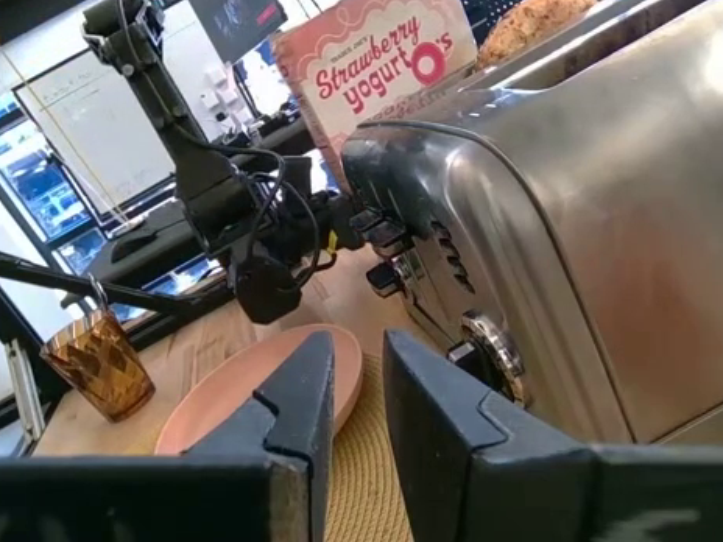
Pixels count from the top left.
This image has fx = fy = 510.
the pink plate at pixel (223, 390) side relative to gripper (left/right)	Left.
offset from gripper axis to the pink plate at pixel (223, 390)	0.093 metres to the left, 0.220 metres down.
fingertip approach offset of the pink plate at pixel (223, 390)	0.306 metres.
